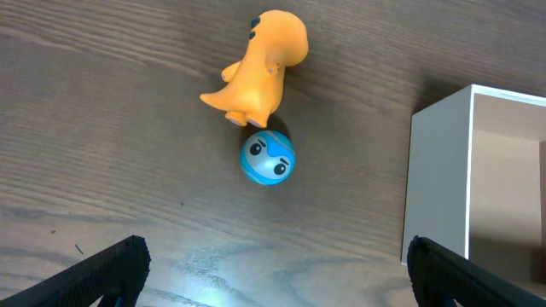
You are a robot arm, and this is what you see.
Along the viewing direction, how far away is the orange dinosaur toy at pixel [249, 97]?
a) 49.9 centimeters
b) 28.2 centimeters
b

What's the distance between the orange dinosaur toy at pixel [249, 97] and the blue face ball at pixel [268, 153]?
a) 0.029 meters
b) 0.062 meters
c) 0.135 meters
b

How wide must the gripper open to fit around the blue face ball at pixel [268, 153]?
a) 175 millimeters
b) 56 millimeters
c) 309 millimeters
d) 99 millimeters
b

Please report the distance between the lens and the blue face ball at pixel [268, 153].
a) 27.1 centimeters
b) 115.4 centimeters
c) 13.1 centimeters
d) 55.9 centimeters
a

